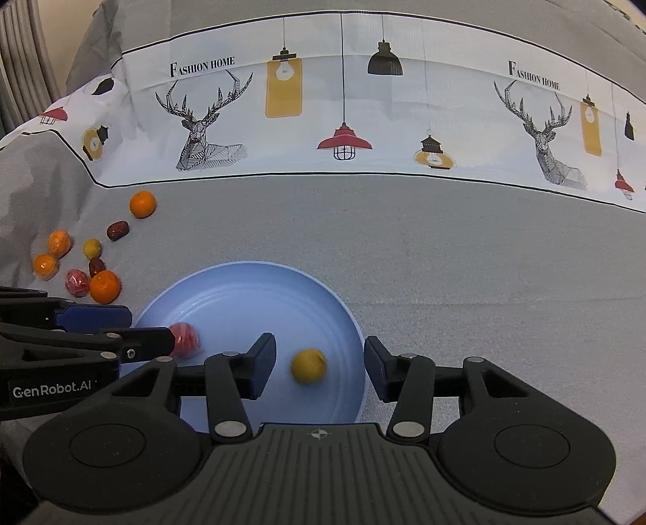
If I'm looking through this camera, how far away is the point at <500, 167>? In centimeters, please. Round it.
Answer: 40 cm
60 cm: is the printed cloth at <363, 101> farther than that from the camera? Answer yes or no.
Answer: no
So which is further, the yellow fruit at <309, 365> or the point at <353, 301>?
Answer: the point at <353, 301>
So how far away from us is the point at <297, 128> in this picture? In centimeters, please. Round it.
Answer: 44 cm
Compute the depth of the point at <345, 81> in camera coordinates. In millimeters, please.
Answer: 417 mm
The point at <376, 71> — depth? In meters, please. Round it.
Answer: 0.40 m
